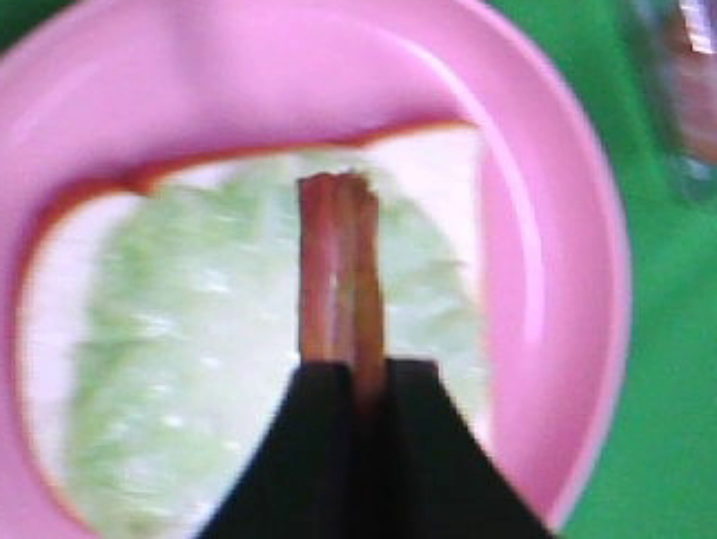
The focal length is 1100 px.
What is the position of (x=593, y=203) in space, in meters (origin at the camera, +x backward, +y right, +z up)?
(-0.325, 0.070, 0.019)

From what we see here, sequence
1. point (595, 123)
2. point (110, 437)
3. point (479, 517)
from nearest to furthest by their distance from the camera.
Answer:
point (479, 517) → point (110, 437) → point (595, 123)

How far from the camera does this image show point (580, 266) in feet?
1.091

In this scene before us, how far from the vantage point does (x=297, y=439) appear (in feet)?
0.327

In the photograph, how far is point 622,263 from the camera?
32.9cm

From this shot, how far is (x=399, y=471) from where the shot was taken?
0.095 meters

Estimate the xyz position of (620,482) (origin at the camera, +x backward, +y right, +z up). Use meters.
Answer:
(-0.377, 0.087, -0.070)

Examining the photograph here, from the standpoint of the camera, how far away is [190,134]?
11.80 inches

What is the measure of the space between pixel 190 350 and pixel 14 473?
55 millimetres

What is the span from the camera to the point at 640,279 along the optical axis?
0.371m

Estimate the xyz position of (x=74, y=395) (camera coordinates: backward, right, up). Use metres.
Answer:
(-0.281, -0.071, -0.031)

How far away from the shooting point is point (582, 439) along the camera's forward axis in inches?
13.15

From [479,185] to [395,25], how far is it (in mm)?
54

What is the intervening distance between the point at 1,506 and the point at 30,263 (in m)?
0.063

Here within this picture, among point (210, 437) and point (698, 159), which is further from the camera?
point (698, 159)

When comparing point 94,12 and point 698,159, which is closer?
point 94,12

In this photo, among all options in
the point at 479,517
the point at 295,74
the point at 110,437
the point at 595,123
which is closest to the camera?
the point at 479,517

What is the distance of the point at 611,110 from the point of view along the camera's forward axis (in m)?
0.359

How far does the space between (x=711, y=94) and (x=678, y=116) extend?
2.7 cm

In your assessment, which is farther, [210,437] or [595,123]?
[595,123]

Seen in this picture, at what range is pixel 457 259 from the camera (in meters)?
0.313

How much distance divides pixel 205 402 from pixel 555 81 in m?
0.132

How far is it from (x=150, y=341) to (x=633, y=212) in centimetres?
17.1
